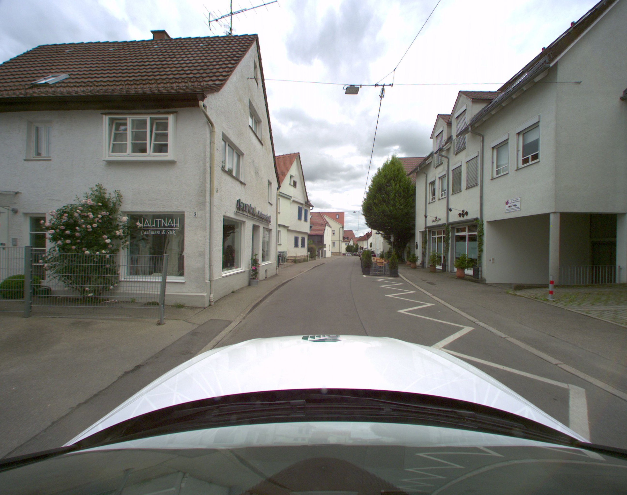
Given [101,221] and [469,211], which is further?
[469,211]

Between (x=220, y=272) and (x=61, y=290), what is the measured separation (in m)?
3.77

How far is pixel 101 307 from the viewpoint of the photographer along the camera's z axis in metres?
5.30

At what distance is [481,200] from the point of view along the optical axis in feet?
38.0

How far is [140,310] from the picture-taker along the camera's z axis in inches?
206

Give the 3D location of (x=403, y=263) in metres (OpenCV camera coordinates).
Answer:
(8.29, 1.64, 22.62)

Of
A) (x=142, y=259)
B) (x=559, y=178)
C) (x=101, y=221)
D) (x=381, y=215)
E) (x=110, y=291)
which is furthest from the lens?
(x=381, y=215)

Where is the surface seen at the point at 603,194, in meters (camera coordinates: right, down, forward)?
(9.92, -1.78, 8.15)

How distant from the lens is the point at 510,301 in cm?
647

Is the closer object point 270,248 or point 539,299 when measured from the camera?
point 539,299

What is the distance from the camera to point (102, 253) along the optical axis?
539cm

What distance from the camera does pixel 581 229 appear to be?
37.4ft

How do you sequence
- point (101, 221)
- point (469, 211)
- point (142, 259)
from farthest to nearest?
point (469, 211) > point (142, 259) > point (101, 221)

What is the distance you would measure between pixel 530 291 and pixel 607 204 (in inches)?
171

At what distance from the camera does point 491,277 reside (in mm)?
11369

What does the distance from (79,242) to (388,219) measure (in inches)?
760

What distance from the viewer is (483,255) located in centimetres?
1162

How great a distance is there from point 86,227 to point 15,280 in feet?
7.94

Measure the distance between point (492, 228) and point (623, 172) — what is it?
13.9 feet

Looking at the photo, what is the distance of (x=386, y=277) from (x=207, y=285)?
31.4ft

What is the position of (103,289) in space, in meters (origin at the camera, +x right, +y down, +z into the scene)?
(-5.30, 1.07, 5.81)

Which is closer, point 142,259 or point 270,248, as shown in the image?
point 142,259

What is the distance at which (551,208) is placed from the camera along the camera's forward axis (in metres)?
8.28
